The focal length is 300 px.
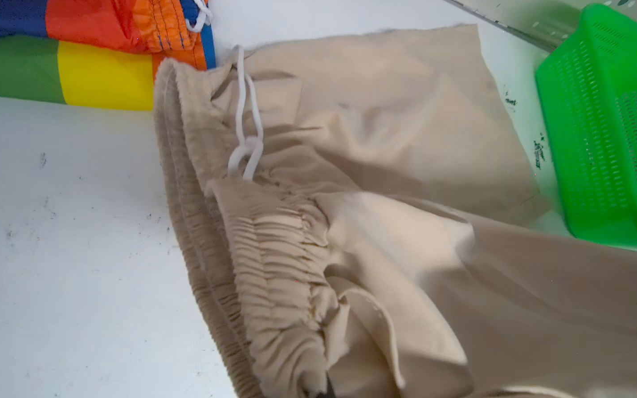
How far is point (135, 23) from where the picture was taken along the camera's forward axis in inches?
10.07

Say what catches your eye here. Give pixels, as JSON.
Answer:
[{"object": "waistband", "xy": [275, 273]}]

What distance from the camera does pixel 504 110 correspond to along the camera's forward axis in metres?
0.501

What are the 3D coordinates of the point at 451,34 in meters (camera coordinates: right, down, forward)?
(0.205, -0.239, 0.493)

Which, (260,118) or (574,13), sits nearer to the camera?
(260,118)

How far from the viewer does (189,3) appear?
28.4 cm

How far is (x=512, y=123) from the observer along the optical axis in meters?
0.502

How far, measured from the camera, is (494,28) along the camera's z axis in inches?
22.10

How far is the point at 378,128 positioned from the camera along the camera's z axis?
36.8 centimetres

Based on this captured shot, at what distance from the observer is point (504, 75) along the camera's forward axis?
537 millimetres

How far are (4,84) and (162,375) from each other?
0.811ft

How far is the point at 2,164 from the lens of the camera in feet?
0.733

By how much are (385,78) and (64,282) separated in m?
0.403

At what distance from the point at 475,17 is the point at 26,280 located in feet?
2.254

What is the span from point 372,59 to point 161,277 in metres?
0.348

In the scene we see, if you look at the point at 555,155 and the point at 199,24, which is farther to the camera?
the point at 555,155

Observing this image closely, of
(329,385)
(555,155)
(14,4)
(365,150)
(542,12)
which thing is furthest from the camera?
(542,12)

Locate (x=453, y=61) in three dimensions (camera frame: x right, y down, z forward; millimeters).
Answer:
(203, -195, 479)
